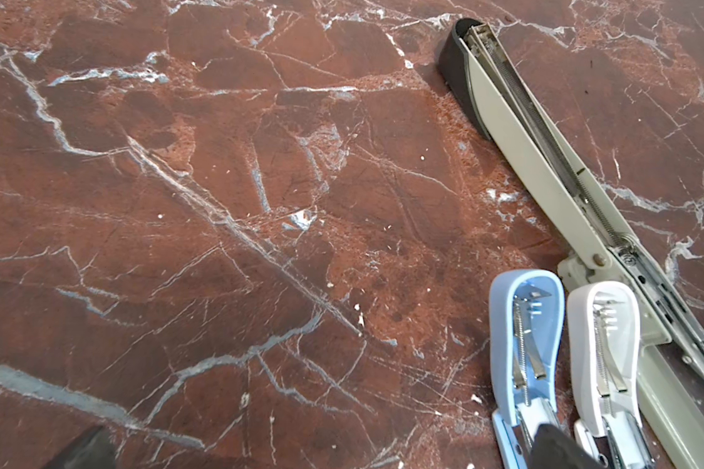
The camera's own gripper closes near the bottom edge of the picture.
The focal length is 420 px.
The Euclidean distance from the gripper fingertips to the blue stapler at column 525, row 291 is 11.4cm.
